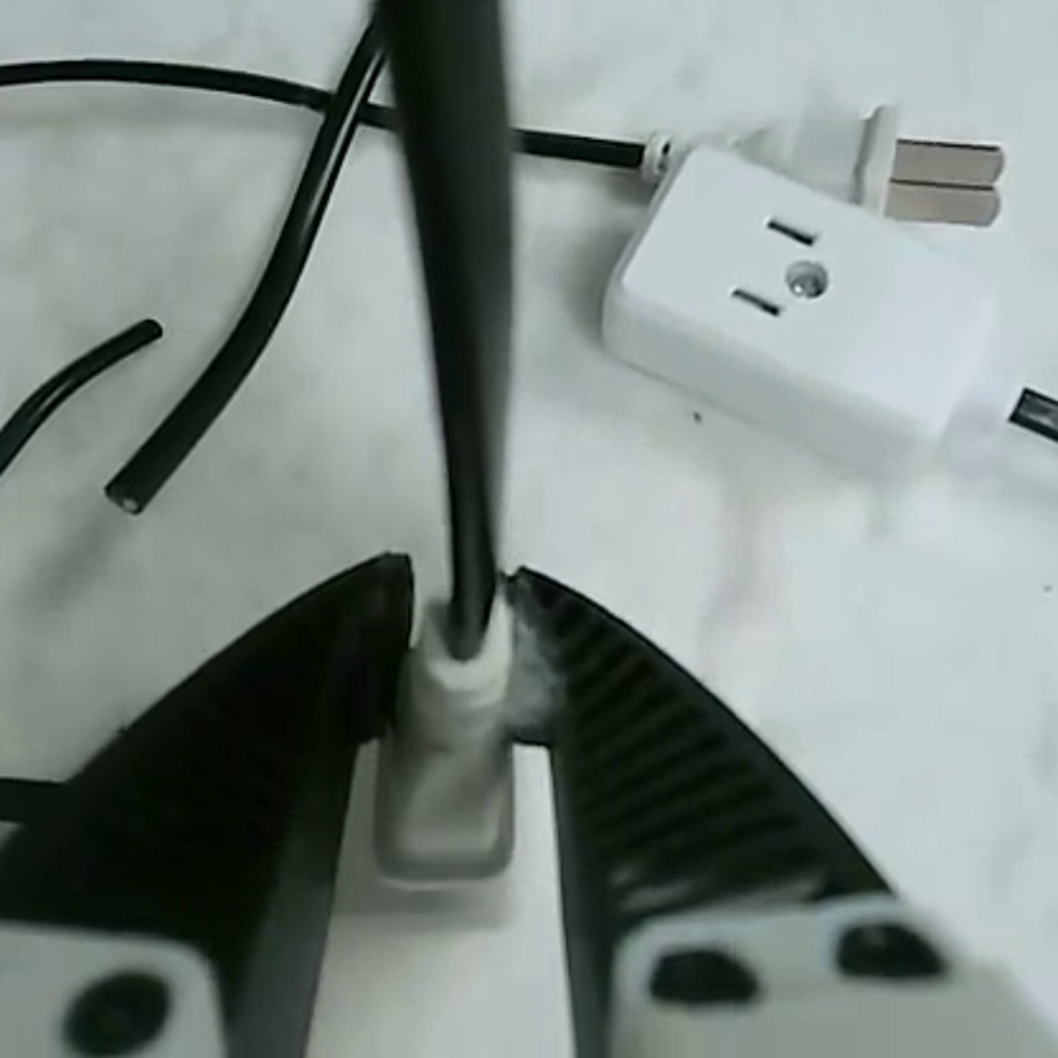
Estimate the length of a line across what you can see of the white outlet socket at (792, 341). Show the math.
Actual size ≈ 3.2 cm
Endpoints: (755, 422), (856, 206)
Apparent size = √((856 - 755)² + (422 - 206)²) = 238 px
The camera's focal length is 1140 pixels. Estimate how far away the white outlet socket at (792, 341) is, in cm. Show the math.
Distance from the camera = focal length × actual size / apparent size = 1140 × 3.2 / 238 = 15.3 cm
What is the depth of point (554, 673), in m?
0.116
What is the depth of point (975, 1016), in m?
0.074
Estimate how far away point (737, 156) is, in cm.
16.1
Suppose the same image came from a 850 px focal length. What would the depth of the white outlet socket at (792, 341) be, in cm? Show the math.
Distance from the camera = focal length × actual size / apparent size = 850 × 3.2 / 238 = 11.4 cm
